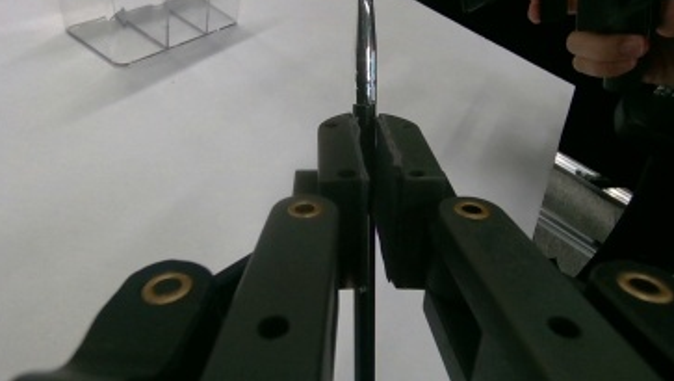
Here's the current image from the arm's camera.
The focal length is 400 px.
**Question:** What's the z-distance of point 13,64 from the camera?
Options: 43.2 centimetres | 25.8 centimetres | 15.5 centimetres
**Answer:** 25.8 centimetres

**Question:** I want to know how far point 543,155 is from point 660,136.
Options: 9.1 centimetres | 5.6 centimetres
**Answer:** 9.1 centimetres

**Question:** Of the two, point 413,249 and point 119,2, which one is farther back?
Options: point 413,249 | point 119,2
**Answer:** point 119,2

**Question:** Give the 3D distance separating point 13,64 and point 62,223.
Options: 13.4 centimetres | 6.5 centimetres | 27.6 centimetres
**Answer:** 13.4 centimetres

